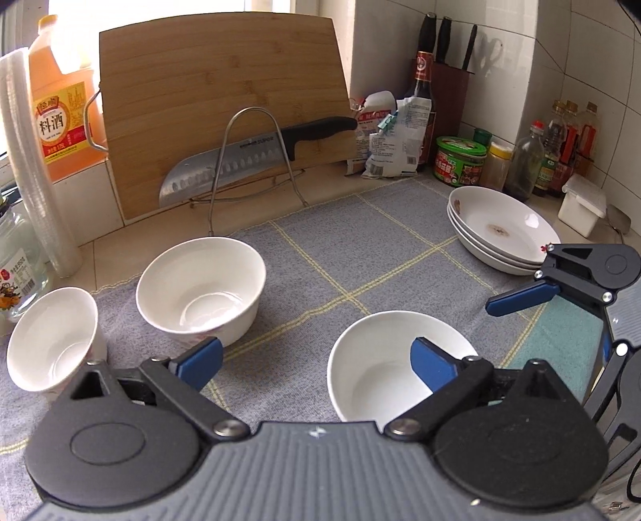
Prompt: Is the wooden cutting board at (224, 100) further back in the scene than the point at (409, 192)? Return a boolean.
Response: False

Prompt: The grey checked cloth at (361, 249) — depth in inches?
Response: 13.8

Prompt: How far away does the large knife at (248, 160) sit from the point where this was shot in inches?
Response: 13.7

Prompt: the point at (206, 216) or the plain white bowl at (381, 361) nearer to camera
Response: plain white bowl at (381, 361)

